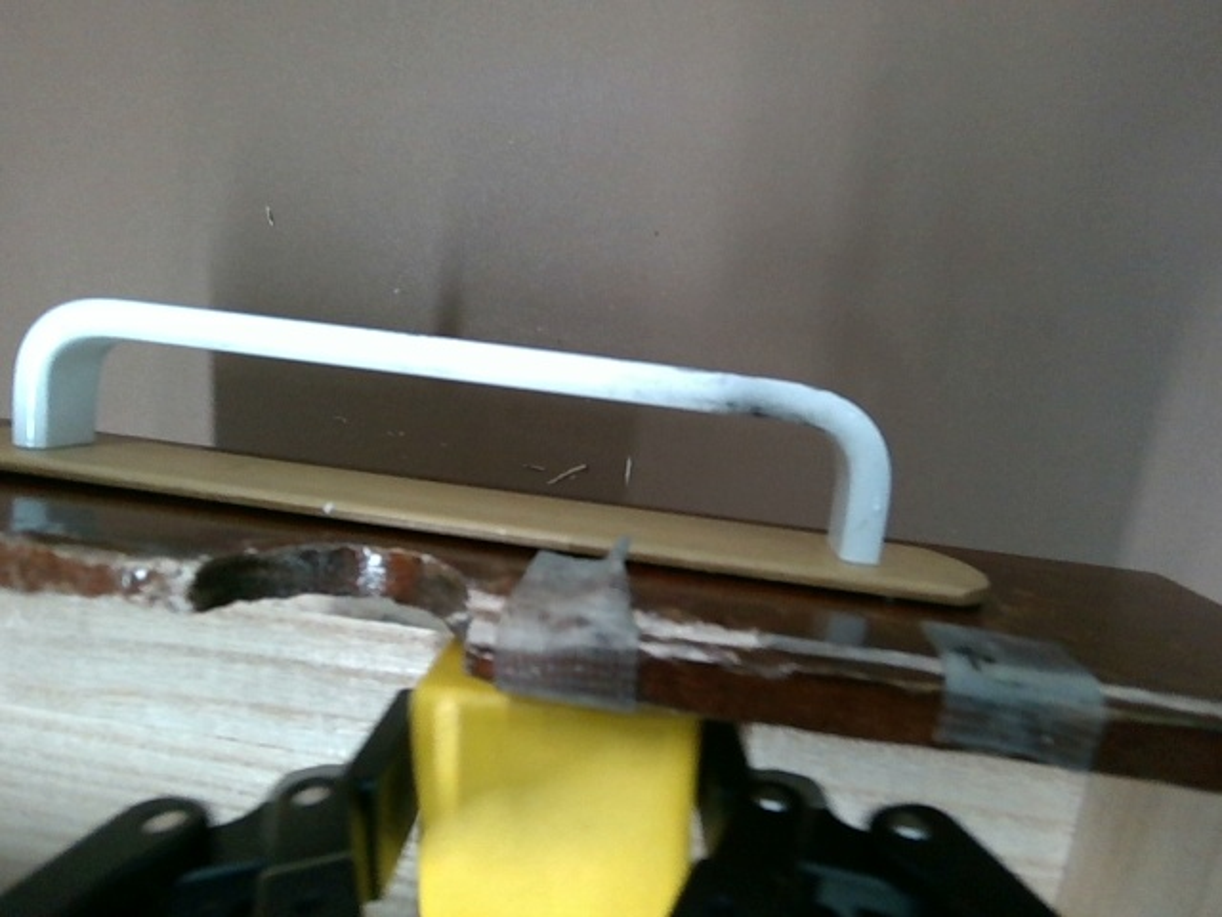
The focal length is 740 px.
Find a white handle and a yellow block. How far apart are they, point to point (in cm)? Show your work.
White handle: pixel (62, 354), depth ≈ 14.1 cm
Yellow block: pixel (554, 803), depth ≈ 12.3 cm
Gap in the image plane ≈ 12.4 cm
Depth gap = 14.1 - 12.3 = 1.8 cm
Straight-line distance = √(gap in the image plane² + depth gap²) = √(12.4² + 1.8²) = 12.5 cm
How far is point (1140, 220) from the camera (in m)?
0.253
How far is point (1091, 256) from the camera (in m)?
0.257
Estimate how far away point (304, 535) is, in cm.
12.3
